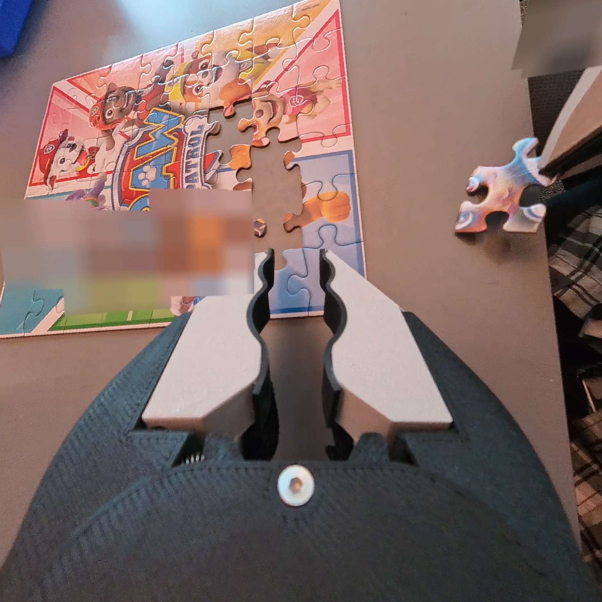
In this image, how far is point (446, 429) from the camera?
0.064 meters

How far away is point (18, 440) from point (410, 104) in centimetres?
31.4

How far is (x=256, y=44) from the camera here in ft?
0.666

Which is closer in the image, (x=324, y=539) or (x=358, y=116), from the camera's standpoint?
(x=324, y=539)

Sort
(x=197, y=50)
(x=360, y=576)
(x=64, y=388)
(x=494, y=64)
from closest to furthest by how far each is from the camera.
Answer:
(x=360, y=576) < (x=494, y=64) < (x=64, y=388) < (x=197, y=50)

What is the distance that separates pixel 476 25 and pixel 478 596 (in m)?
0.251

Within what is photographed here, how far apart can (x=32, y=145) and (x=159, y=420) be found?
1.033 ft

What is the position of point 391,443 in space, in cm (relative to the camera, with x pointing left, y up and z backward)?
(-2.0, -3.1, -6.6)

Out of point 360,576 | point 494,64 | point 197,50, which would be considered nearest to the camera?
point 360,576

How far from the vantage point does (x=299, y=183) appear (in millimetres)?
172

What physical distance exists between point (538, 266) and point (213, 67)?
0.821 ft

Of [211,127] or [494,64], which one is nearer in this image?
[494,64]

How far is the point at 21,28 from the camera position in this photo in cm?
28.2

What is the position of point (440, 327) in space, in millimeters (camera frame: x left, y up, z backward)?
(-66, -12, -138)

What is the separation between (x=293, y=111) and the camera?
183mm

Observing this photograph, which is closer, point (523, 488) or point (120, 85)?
point (523, 488)

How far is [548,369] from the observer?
125mm

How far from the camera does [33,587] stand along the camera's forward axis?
0.138 feet

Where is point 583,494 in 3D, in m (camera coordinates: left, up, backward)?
(-0.188, -0.127, -0.204)

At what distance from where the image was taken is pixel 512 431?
0.063 metres

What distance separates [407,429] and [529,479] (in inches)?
0.85

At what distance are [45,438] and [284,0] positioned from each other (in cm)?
34.2

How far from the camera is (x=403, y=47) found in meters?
0.172
